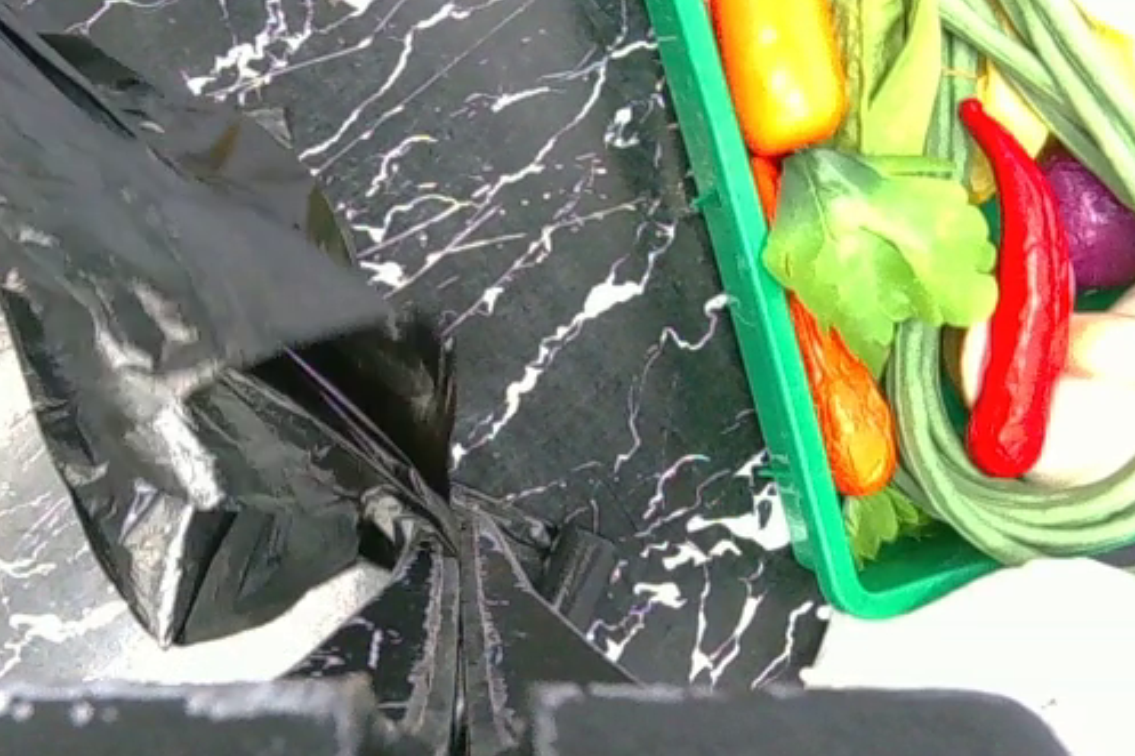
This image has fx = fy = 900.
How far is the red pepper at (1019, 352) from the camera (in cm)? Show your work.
Actual size ≈ 13.7 cm
Edge pixels: (1015, 139), (1022, 472)
Apparent size = √((1022 − 1015)² + (472 − 139)²) = 333 px
Depth = focal length × actual size ÷ apparent size = 900 × 13.7 ÷ 333 = 37.0 cm
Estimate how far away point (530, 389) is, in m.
0.403
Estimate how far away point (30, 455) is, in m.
0.380
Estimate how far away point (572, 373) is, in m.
0.405
